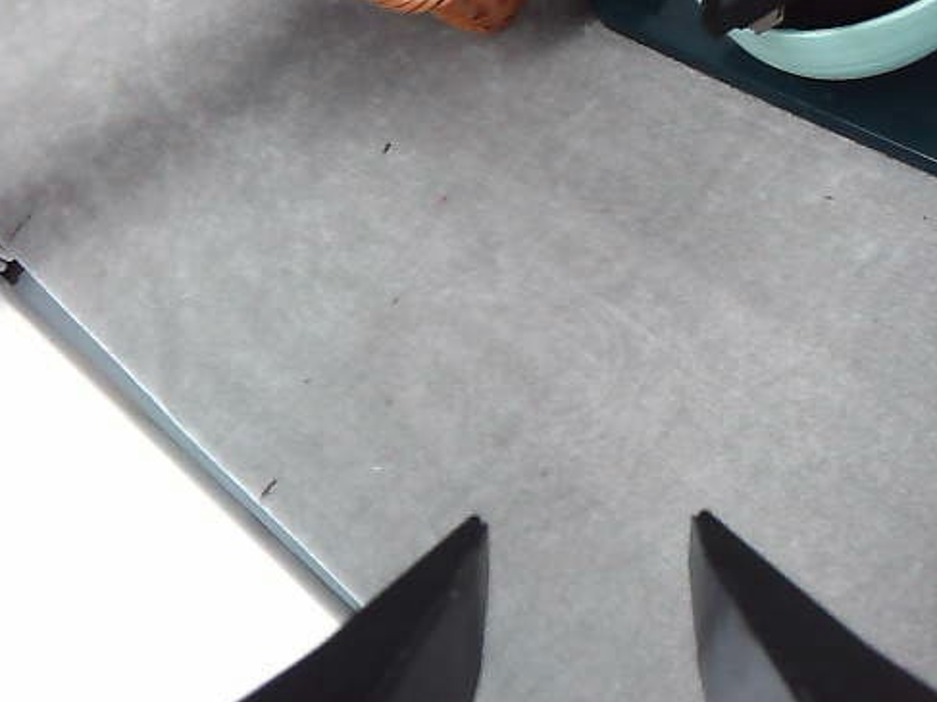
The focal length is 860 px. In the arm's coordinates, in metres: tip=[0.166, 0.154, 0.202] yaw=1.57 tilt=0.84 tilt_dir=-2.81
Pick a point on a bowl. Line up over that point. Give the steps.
Bowl: pixel (859, 39)
Going straight down, the gripper lands at: (772, 642)
Offset right in the picture ≈ 0.049 m
Offset up in the picture ≈ 0.172 m
Picture right, in the arm's axes = (cos(yaw), sin(yaw)) = (cos(1.57), sin(1.57)) = (0.001, 1.000)
Picture up, in the arm's axes = (-sin(yaw), cos(yaw)) = (-1.000, 0.001)
Move = offset right * picture right + offset up * picture up = 0.049 * (0.001, 1.000) + 0.172 * (-1.000, 0.001) = (-0.172, 0.049) m
Goal = tip + move = (0.166, 0.154) + (-0.172, 0.049) = (-0.006, 0.203) m
Length of the move = sqrt((-0.172)^2 + 0.049^2) = 0.179 m
Already lined up (within 0.02 m)? 0.179 >= 0.02, so no
